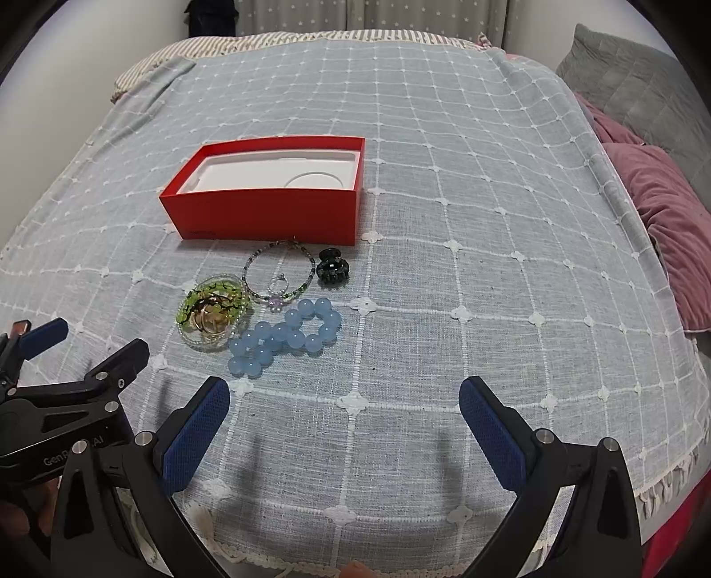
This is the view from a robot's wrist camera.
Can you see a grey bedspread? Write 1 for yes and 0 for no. 1
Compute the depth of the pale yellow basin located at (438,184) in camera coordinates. I can't tell, because I don't see any pale yellow basin.
